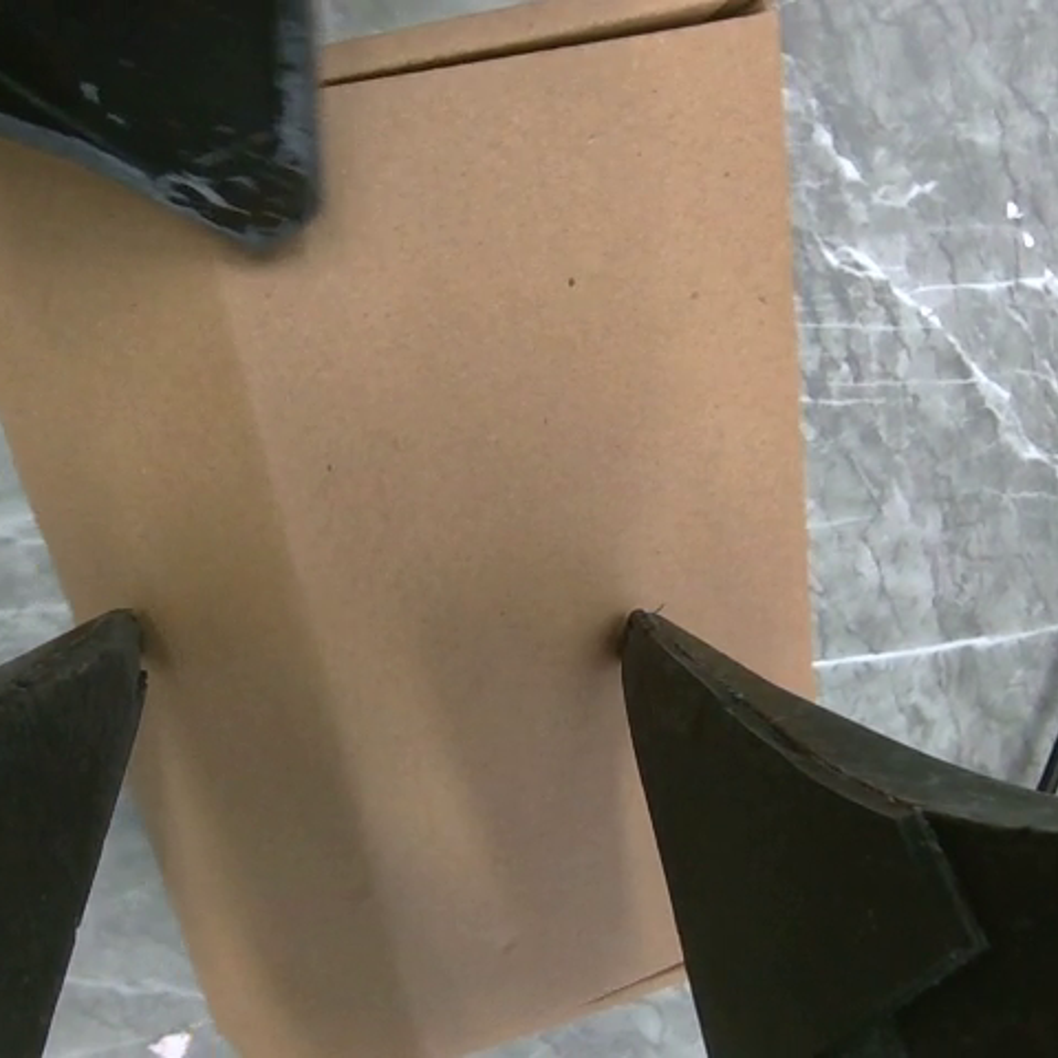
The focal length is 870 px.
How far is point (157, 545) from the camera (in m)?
0.14
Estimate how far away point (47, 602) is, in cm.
17.8
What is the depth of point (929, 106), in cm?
21.2
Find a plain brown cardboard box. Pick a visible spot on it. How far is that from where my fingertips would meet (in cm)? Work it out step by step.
Where the fingertips would meet: pixel (377, 632), depth ≈ 14.9 cm
Plain brown cardboard box: pixel (384, 468), depth ≈ 13.5 cm
Forward = object depth - fingertip depth = 13.5 - 14.9 = -1.4 cm
Right of the fingertips ≈ 0.2 cm
Down from the fingertips ≈ -2.7 cm
Total distance = √(forward² + right² + down²) = √((-1.4)² + 0.2² + (-2.7)²) = 3.0 cm
